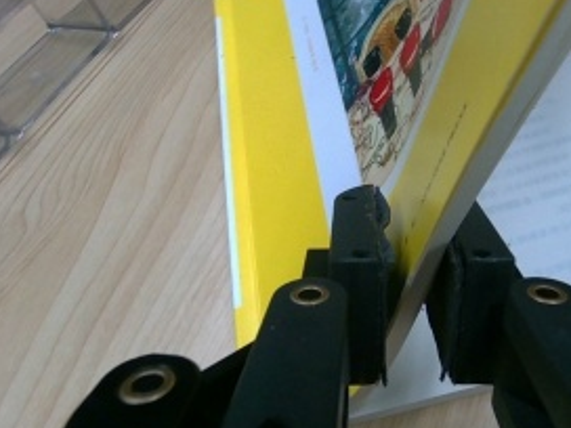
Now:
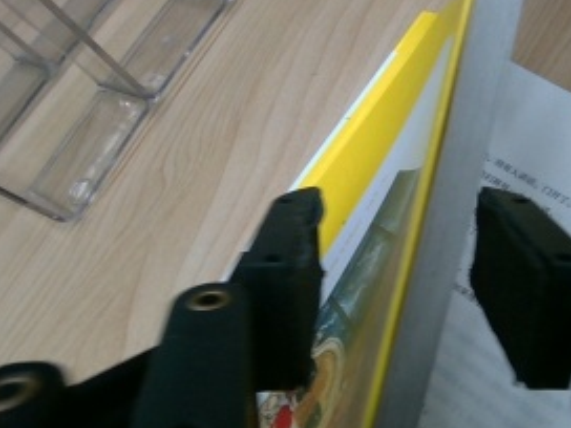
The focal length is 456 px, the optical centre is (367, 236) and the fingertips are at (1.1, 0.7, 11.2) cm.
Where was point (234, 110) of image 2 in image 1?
[116, 143]
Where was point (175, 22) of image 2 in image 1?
[48, 58]
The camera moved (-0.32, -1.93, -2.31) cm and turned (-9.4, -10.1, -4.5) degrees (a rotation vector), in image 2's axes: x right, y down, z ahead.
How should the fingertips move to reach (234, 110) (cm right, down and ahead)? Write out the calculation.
Match in image 1: (116, 143)
Lens distortion: small
With the camera's turn undone = (116, 143) rotated by (9.4, 10.1, 4.5) degrees = (213, 56)
Parallax in y = 56 − 110 = -54 px
Pixels from centre = 56 − 236 = -180 px
Depth = (focal length × move down − pixels from centre × move ahead) / parallax = (456 × (-1.93) − (-180) × (-2.31)) / (-54) = (-880.08 − 415.8) / (-54) = -1295.88 / (-54) = 24.0 cm
Right of the camera = (x − centre x) × depth / focal length = (234 − 367) × 24.0 / 456 = -7.0 cm
Down from the camera = (y − centre y) × depth / focal length = (110 − 236) × 24.0 / 456 = -6.6 cm
From the fingertips = (right, down, depth) − fingertips = (-7.0, -6.6, 24.0) − (1.1, 0.7, 11.2) = (-8.1, -7.3, 12.8) cm
Would the fingertips close on that exact spot? no
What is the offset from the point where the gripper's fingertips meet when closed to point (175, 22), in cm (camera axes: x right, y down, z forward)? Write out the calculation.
Match in image 1: (48, 58)
Lens distortion: small
With the camera's turn undone = (48, 58) rotated by (9.4, 10.1, 4.5) degrees = (152, -33)
Parallax in y = -33 − 22 = -55 px
Pixels from centre = -33 − 236 = -269 px
Depth = (focal length × move down − pixels from centre × move ahead) / parallax = (456 × (-1.93) − (-269) × (-2.31)) / (-55) = (-880.08 − 621.39) / (-55) = -1501.47 / (-55) = 27.3 cm
Right of the camera ≈ -11.6 cm
Down from the camera ≈ -13.0 cm
From the fingertips = (right, down, depth) − fingertips = (-11.6, -13.0, 27.3) − (1.1, 0.7, 11.2) = (-12.7, -13.7, 16.1) cm
Would the fingertips close on that exact spot? no
